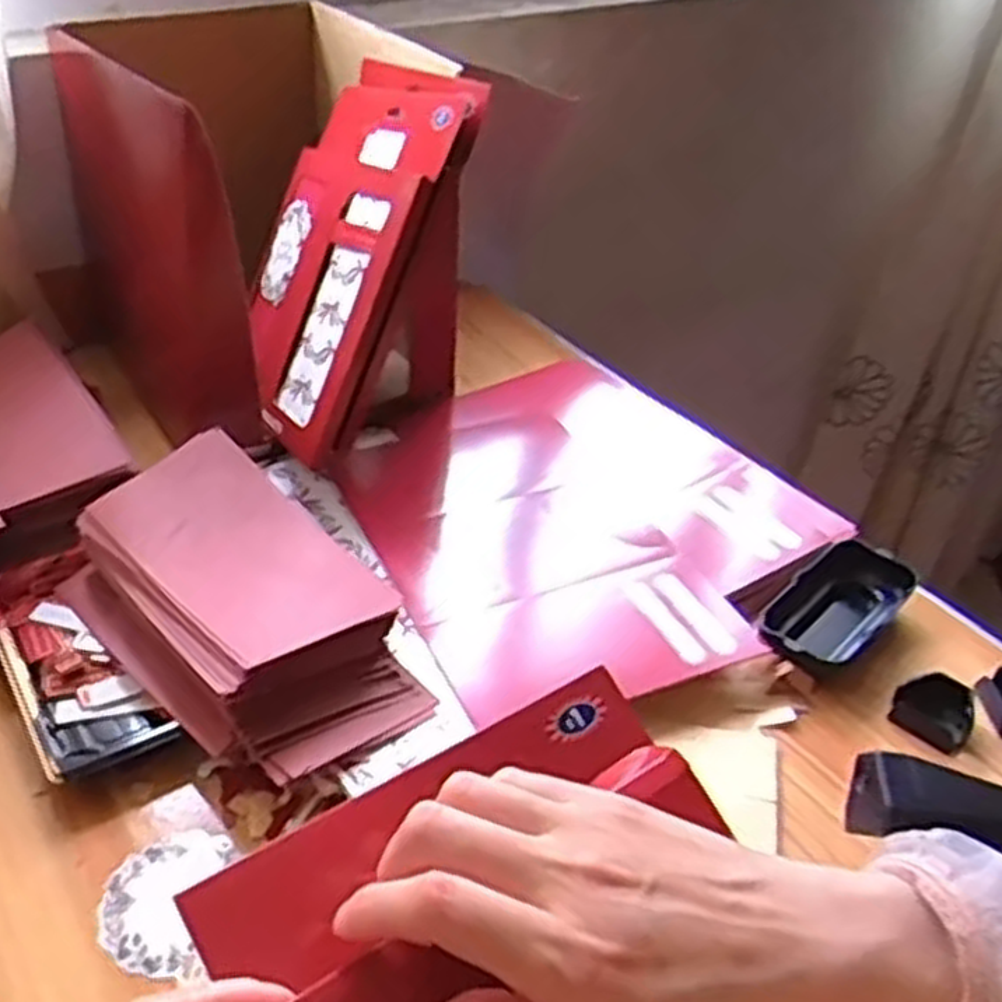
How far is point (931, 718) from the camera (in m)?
0.536
